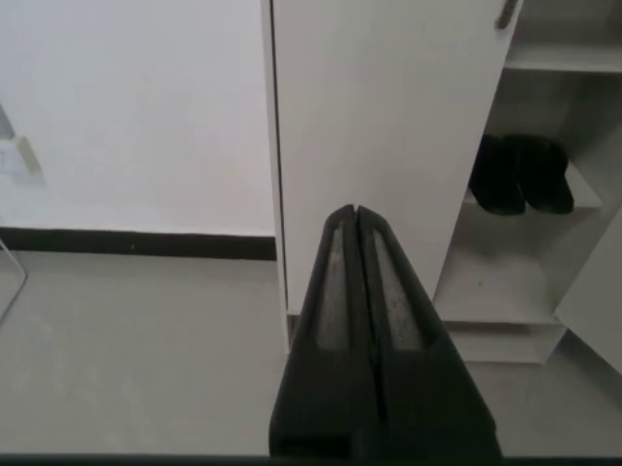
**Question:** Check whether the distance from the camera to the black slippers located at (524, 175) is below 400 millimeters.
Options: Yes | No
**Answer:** No

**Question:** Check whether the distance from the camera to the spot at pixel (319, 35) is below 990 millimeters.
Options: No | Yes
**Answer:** Yes

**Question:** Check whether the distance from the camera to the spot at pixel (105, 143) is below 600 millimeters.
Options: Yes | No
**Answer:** No

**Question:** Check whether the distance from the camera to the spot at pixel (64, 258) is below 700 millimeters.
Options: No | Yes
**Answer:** No

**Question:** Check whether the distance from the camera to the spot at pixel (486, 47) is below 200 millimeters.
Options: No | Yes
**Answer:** No

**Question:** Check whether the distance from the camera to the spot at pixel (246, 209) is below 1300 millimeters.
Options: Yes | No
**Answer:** Yes

